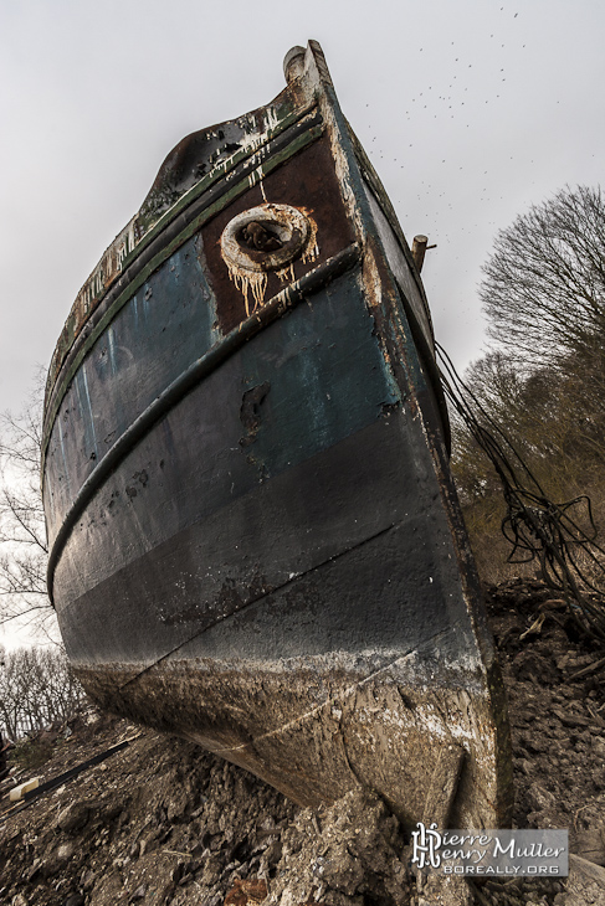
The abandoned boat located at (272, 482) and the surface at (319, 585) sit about 0.46 meters from each other.
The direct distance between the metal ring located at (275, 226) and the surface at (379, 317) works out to 0.70 meters.
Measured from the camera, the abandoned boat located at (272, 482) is 2.27 meters away.
